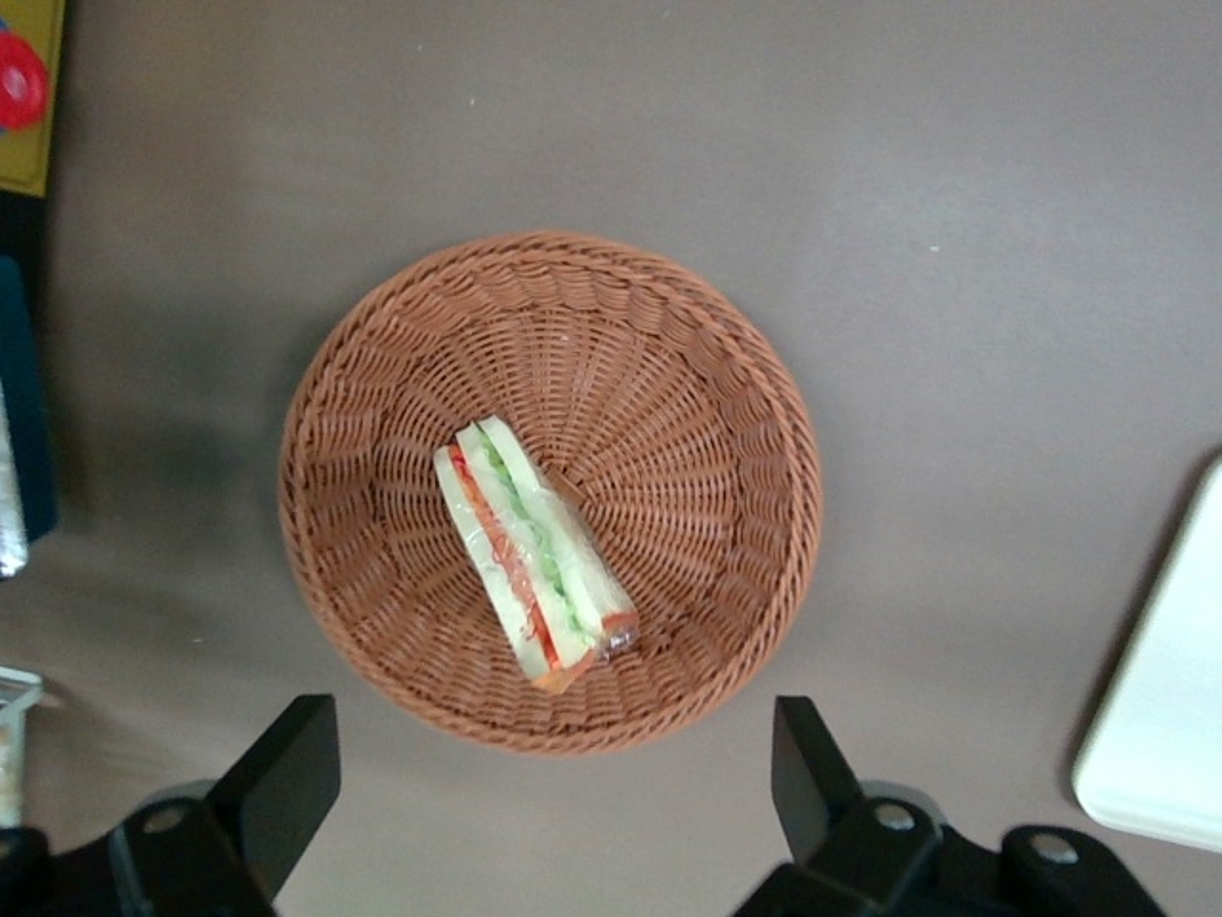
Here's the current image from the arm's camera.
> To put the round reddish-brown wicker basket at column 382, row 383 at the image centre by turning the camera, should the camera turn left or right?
left
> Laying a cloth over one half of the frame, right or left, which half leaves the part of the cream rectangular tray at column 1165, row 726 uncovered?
left
